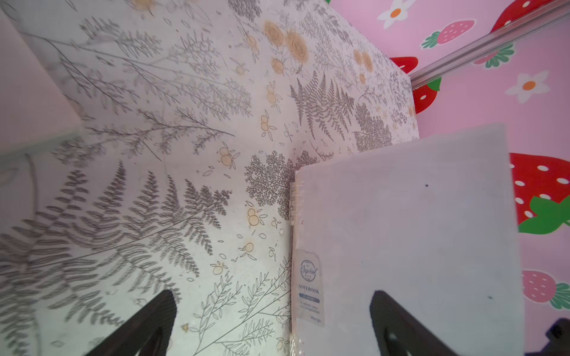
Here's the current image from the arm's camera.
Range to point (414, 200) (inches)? 5.4
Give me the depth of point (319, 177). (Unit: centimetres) 18.9
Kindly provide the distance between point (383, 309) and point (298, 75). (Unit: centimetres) 25.5
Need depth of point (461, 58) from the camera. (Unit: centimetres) 50.4
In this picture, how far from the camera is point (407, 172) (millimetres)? 142
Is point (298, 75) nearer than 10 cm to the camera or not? Nope.
